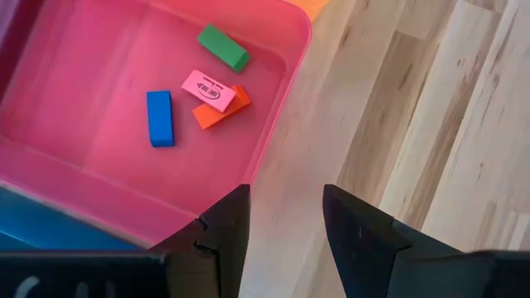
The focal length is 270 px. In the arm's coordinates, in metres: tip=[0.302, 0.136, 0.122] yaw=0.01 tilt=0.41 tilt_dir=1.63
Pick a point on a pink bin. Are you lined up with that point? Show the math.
Pink bin: at (100, 175)
Spot straight below the gripper: (282, 182)
Gap right in the picture ≈ -0.166 m
Gap up in the picture ≈ 0.007 m
Picture right, in the arm's axes = (cos(yaw), sin(yaw)) = (cos(0.01), sin(0.01)) = (1.000, 0.010)
Picture up, in the arm's axes = (-sin(yaw), cos(yaw)) = (-0.010, 1.000)
Move = gap right · picture right + gap up · picture up = -0.166 · (1.000, 0.010) + 0.007 · (-0.010, 1.000) = (-0.166, 0.005) m
New position = tip + move = (0.302, 0.136) + (-0.166, 0.005) = (0.136, 0.141) m
Distance to move = √((-0.166)² + 0.005²) = 0.166 m
Lined up (within 0.02 m)? 0.166 ≥ 0.02, so no
